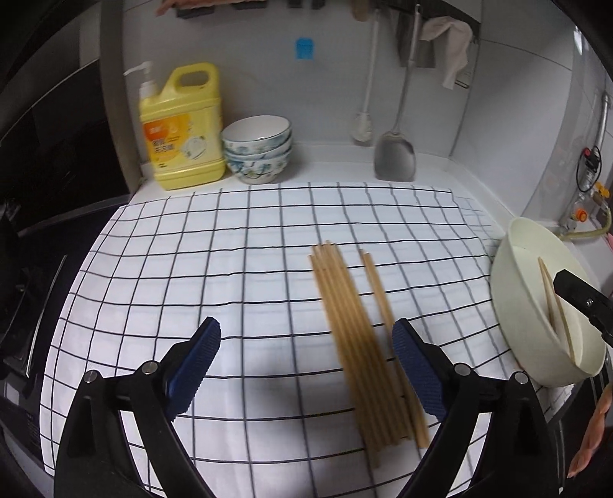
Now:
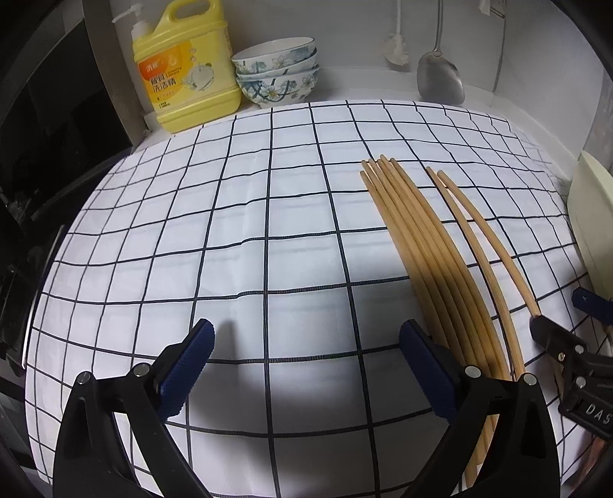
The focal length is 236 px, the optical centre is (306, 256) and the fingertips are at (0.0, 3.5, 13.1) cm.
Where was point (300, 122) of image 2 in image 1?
[271, 204]
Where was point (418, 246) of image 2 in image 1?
[339, 313]
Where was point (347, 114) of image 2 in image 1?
[308, 197]
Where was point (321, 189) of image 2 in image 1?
[280, 268]
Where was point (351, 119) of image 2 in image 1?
[310, 203]
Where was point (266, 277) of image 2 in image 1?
[242, 328]
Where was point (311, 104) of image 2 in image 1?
[281, 185]
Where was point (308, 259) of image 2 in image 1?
[269, 318]
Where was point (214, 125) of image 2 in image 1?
[203, 195]
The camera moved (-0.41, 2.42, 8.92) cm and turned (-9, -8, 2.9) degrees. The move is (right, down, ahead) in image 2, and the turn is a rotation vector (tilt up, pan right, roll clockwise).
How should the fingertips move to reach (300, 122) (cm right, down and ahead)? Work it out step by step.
Same point in image 1: (271, 204)
Lens distortion: too large to triangulate
Estimated depth ≈ 23.4 cm
Right of the camera ≈ -0.7 cm
Down from the camera ≈ -15.0 cm
Offset = (right, down, depth) - fingertips = (-0.7, -15.0, 23.4) - (0.0, 3.5, 13.1) = (-0.7, -18.5, 10.3) cm
Between the fingers? no
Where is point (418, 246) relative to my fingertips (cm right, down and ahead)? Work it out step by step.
Same point in image 1: (339, 313)
Lens distortion: too large to triangulate
Estimated depth ≈ 14.0 cm
Right of the camera ≈ 7.2 cm
Down from the camera ≈ -0.6 cm
Offset = (right, down, depth) - fingertips = (7.2, -0.6, 14.0) - (0.0, 3.5, 13.1) = (7.2, -4.1, 0.9) cm
Between the fingers? no
